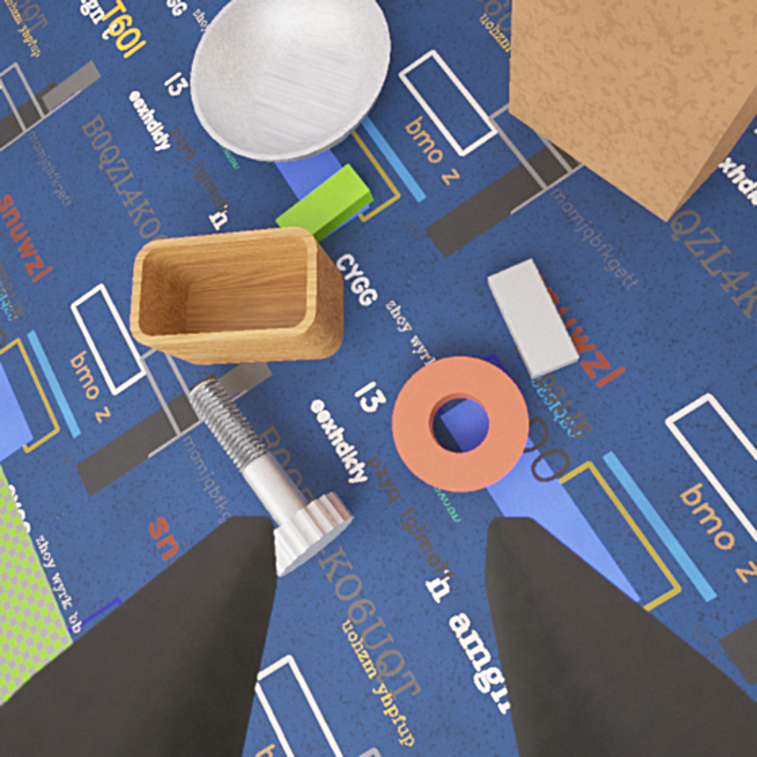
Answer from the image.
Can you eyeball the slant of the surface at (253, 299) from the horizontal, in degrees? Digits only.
0
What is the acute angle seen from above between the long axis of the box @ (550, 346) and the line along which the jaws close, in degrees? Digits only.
69
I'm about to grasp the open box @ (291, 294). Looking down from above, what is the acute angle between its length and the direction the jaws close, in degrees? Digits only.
0
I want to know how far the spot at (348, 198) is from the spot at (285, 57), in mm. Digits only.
119
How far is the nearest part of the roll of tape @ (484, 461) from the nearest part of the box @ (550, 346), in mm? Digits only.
11
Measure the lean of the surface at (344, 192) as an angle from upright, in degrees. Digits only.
90
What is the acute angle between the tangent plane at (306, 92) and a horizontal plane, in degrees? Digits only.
0
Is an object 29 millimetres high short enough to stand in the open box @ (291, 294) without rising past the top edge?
yes
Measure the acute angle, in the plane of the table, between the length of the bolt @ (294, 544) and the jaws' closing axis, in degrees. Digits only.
50
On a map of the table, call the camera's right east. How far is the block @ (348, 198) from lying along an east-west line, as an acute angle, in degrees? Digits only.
35
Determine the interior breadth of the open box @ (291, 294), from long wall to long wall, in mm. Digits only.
50
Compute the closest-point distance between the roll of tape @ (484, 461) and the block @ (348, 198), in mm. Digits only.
109
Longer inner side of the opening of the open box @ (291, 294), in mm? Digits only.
96
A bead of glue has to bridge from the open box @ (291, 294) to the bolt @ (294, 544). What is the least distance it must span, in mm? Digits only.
15
